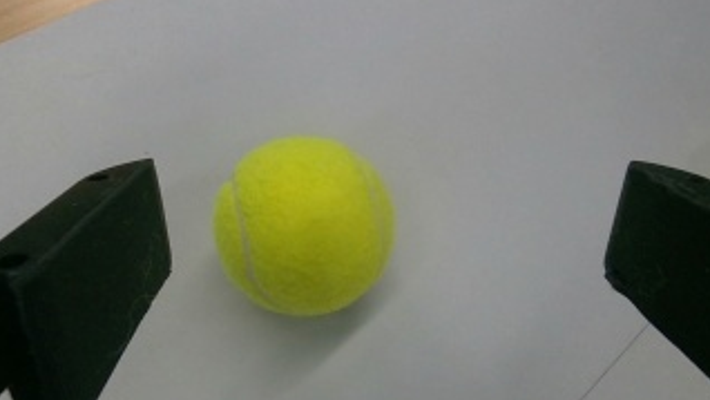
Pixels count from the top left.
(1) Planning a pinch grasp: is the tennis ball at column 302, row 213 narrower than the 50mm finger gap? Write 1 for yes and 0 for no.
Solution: 0
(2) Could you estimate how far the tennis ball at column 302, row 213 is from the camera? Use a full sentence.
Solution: The distance between the camera and the tennis ball at column 302, row 213 comes out to 153mm.
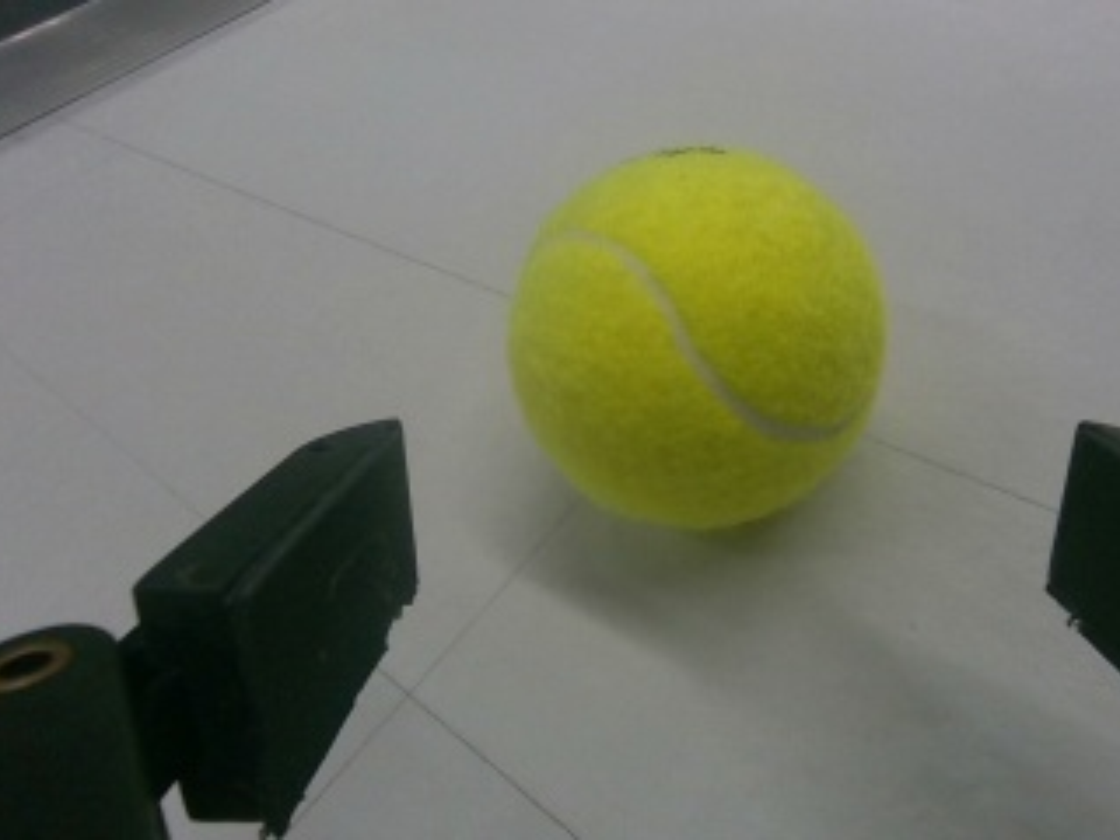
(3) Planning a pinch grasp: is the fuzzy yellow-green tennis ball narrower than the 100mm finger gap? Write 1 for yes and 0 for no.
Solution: 1
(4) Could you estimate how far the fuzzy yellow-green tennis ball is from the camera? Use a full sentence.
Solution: The distance between the camera and the fuzzy yellow-green tennis ball comes out to 108mm.
